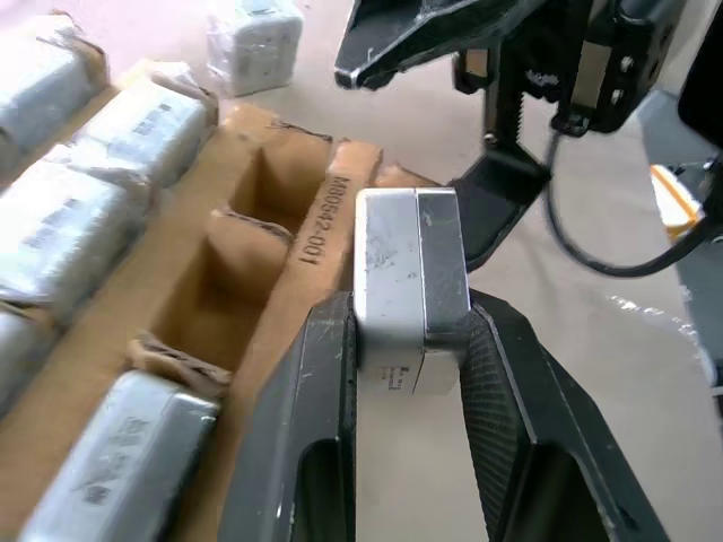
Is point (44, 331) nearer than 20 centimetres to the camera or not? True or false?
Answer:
true
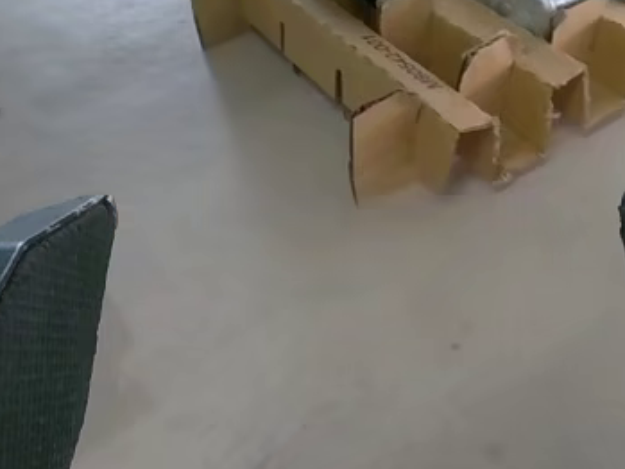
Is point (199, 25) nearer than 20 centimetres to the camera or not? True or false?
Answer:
false
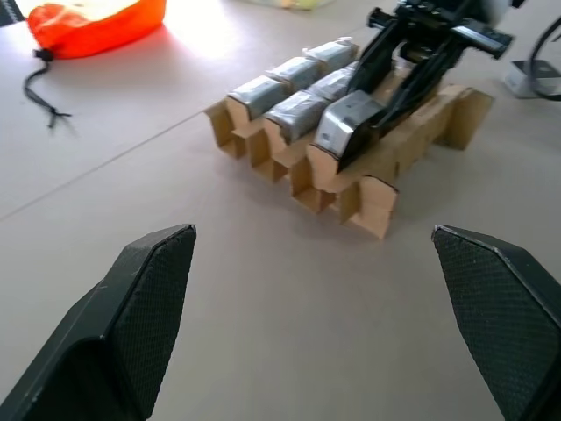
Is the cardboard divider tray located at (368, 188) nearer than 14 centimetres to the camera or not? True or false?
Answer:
false
